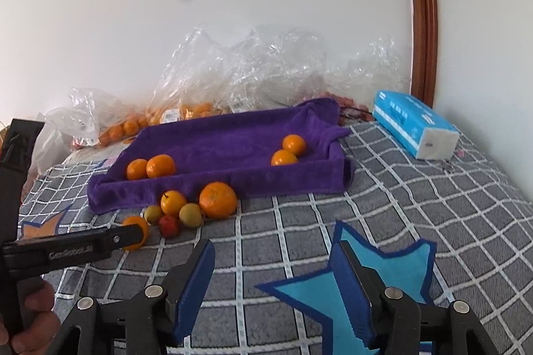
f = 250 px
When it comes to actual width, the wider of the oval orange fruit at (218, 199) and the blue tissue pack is the blue tissue pack.
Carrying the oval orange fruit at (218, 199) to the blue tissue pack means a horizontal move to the right in the frame.
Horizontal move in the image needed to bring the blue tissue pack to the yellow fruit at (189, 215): left.
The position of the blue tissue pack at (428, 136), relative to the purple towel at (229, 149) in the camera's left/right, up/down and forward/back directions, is 294 mm right, 12 mm up and 95 mm back.
